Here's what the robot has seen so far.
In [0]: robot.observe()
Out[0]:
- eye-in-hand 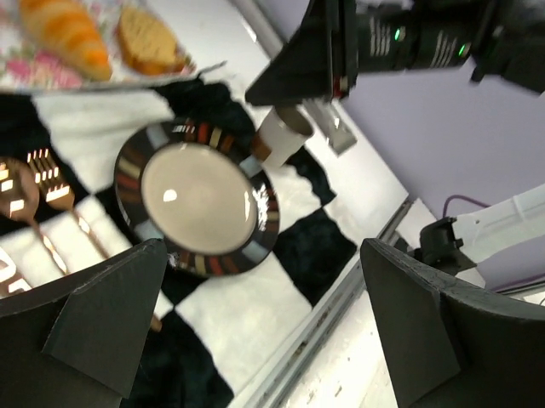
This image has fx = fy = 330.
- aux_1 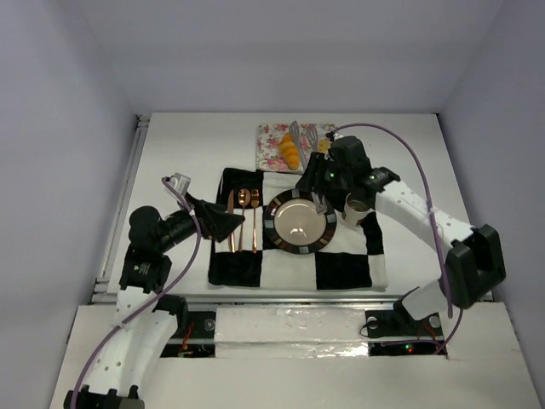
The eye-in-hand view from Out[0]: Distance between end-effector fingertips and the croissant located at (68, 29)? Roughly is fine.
42 cm, roughly.

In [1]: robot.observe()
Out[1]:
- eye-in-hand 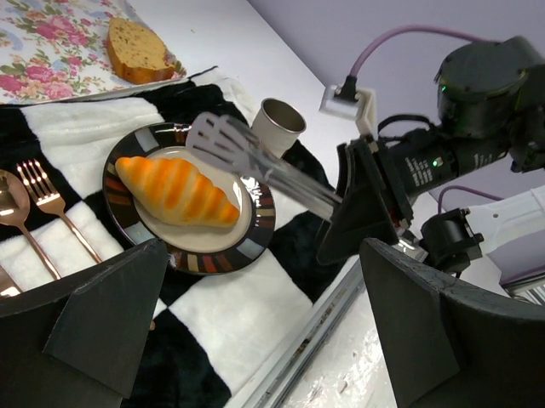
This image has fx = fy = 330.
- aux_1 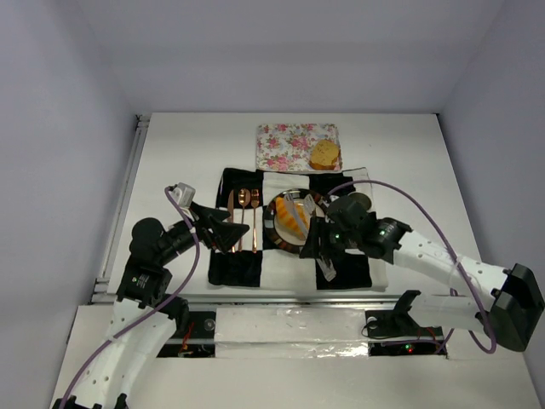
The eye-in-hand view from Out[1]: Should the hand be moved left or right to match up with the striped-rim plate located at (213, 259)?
Left, that's it.

